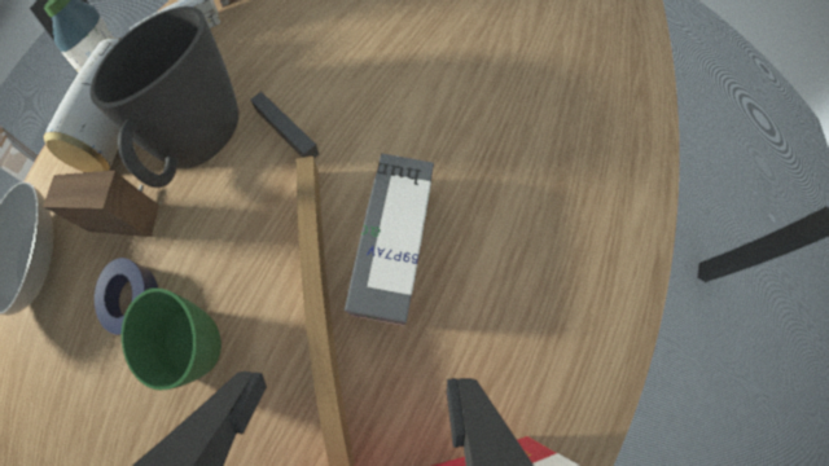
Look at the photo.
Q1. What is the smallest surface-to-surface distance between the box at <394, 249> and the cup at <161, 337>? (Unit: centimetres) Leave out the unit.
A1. 8.4

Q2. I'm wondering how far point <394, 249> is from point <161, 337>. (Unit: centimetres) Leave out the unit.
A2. 17.1

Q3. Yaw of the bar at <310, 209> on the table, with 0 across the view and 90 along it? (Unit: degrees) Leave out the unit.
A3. 81

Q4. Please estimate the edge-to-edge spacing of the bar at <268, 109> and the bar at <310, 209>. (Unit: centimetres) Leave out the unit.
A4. 0.8

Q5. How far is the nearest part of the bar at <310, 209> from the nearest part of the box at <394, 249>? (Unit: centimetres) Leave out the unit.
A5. 1.3

